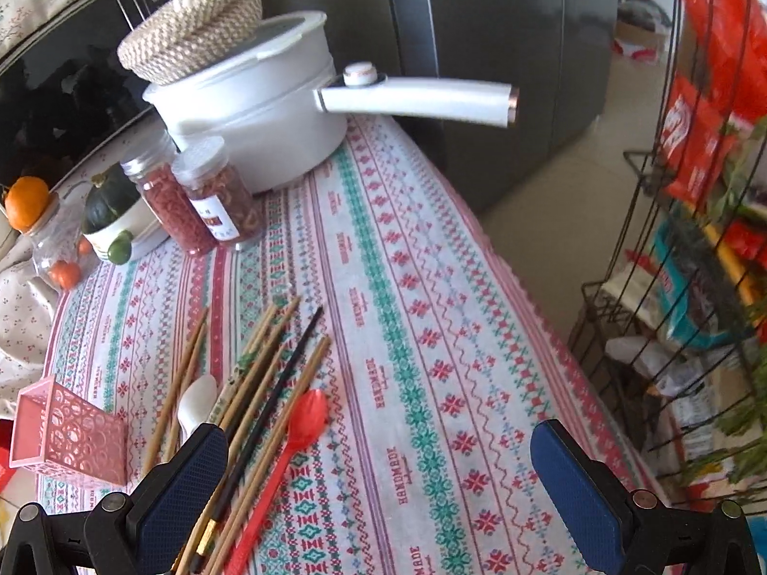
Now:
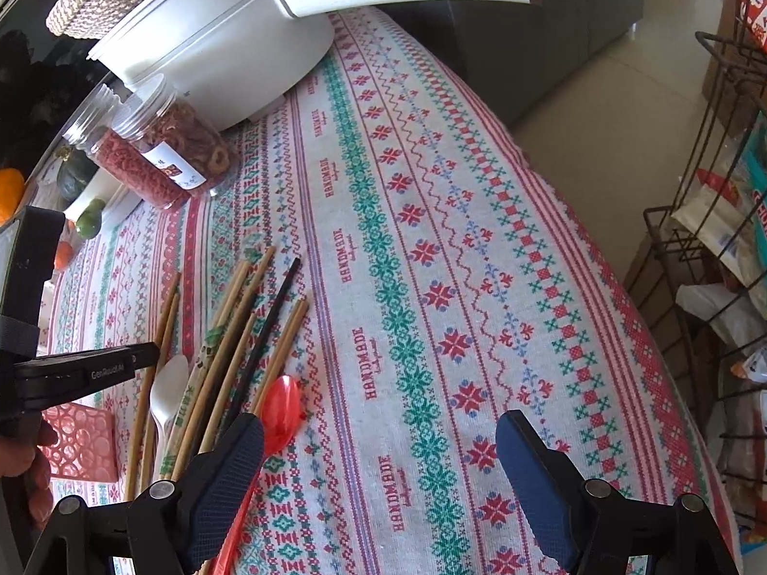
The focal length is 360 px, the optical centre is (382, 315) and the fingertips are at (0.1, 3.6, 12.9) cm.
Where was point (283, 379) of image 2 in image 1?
[313, 392]
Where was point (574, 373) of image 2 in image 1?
[524, 387]
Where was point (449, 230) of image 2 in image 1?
[437, 294]
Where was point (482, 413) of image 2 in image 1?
[462, 414]
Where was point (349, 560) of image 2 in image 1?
[363, 532]
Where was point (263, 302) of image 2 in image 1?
[290, 337]
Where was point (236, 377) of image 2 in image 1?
[265, 394]
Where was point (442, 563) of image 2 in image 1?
[439, 524]
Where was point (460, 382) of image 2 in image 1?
[446, 395]
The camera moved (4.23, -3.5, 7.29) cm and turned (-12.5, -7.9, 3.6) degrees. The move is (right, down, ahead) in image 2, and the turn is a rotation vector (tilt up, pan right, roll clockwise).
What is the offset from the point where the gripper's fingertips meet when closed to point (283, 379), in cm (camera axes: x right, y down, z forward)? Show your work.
Match in image 1: (313, 392)
Lens distortion: small
Corrected for the turn = (313, 392) rotated by (12.5, 7.9, -3.6) degrees = (367, 314)
Parallax in x = 367 - 283 = 84 px
Pixels from centre = 367 - 382 = -15 px
Depth = (focal length * move right - pixels from centre * move ahead) / parallax = (360 * 4.23 - (-15) * 7.29) / 84 = (1522.8 - (-109.35)) / 84 = 1632.15 / 84 = 19.4 cm
Right of the camera ~ -5.6 cm
Down from the camera ~ 3.6 cm
Offset = (right, down, depth) - fingertips = (-5.6, 3.6, 19.4) - (0.1, 3.6, 12.9) = (-5.7, 0.0, 6.5) cm
Between the fingers? no
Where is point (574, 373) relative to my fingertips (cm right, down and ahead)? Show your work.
Match in image 1: (524, 387)
Lens distortion: large, but it mostly cancels out here
Corrected for the turn = (524, 387) rotated by (12.5, 7.9, -3.6) degrees = (584, 299)
Parallax in y = 299 - 373 = -74 px
Pixels from centre = 299 - 315 = -16 px
Depth = (focal length * move down - pixels from centre * move ahead) / parallax = (360 * (-3.5) - (-16) * 7.29) / (-74) = (-1260 - (-116.64)) / (-74) = -1143.36 / (-74) = 15.5 cm
Right of the camera ~ 9.3 cm
Down from the camera ~ 2.8 cm
Offset = (right, down, depth) - fingertips = (9.3, 2.8, 15.5) - (0.1, 3.6, 12.9) = (9.2, -0.8, 2.6) cm
Between the fingers? no
